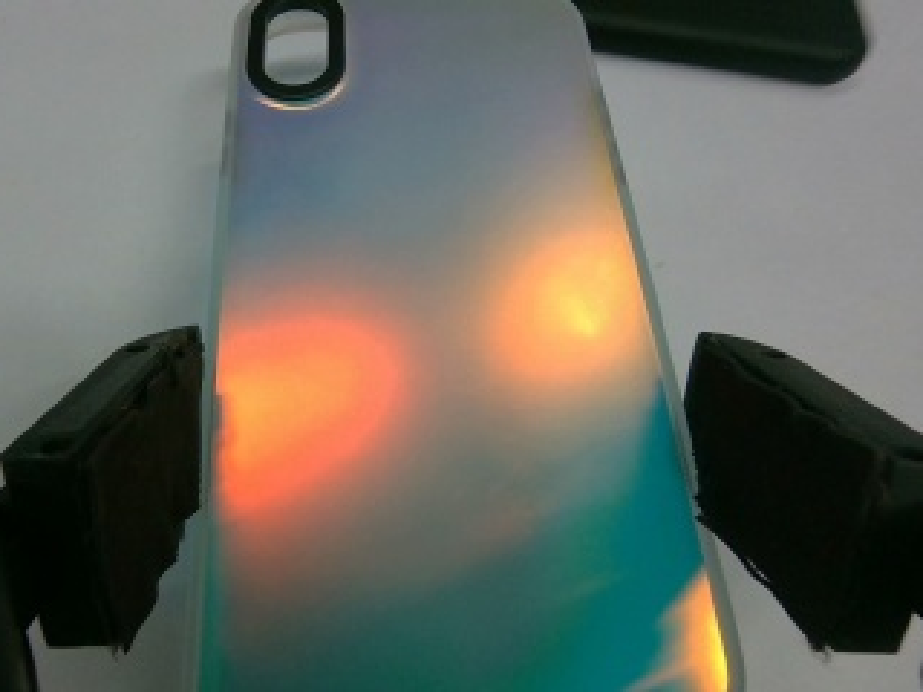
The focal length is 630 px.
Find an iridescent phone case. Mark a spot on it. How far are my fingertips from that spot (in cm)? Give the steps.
Where the fingertips would meet: pixel (440, 388), depth ≈ 11.4 cm
Iridescent phone case: pixel (454, 379), depth ≈ 8.8 cm
Forward = object depth - fingertip depth = 8.8 - 11.4 = -2.6 cm
Right of the fingertips ≈ 0.0 cm
Down from the fingertips ≈ -0.3 cm
Straight-line distance = sqrt(forward^2 + right^2 + down^2) = sqrt((-2.6)^2 + 0.0^2 + (-0.3)^2) = 2.6 cm
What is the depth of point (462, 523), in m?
0.080
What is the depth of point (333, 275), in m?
0.093
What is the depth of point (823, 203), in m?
0.161
